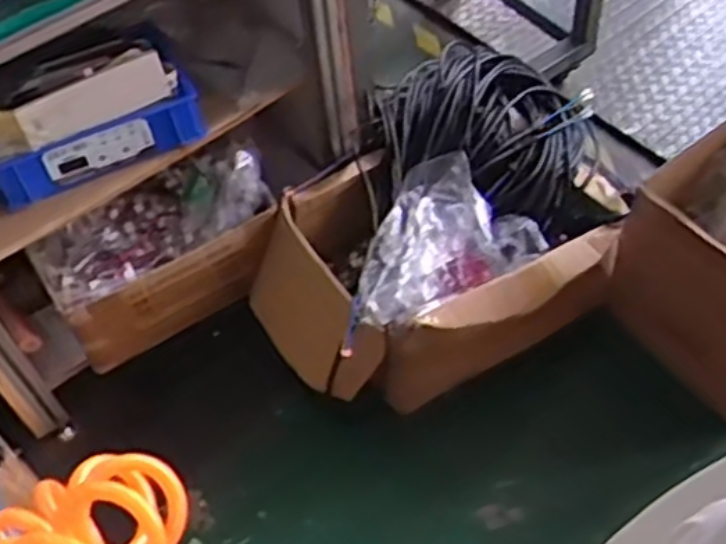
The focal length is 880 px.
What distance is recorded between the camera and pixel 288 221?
57.84 inches

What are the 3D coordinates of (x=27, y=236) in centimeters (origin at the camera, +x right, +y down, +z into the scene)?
(-48.8, -5.2, 131.4)

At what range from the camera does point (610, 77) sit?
2.10 meters

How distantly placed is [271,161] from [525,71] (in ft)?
1.87

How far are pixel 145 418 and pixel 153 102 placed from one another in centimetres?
55.4

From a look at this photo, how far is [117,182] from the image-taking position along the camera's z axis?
55.31 inches

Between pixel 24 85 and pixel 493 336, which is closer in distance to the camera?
pixel 24 85

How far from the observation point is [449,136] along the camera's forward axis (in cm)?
164.1

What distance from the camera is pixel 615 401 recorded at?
1468 mm

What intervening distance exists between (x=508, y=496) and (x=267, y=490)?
40.4 cm

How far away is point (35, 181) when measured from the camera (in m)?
1.27

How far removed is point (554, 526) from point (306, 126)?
841 millimetres

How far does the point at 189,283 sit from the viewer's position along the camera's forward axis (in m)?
1.46

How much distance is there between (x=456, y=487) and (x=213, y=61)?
0.81 meters

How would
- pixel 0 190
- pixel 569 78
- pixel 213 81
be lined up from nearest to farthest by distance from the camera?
pixel 0 190 < pixel 213 81 < pixel 569 78

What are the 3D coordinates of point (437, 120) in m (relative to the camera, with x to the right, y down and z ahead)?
(0.141, -0.287, 1.663)

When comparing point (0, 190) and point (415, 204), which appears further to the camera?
point (415, 204)

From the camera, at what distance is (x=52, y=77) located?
1282mm

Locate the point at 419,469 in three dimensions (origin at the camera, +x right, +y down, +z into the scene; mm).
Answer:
(98, 339, 1515)

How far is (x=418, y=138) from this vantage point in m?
1.64

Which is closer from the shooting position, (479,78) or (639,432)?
(639,432)

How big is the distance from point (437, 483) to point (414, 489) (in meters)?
0.04

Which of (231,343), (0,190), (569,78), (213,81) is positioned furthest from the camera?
(569,78)
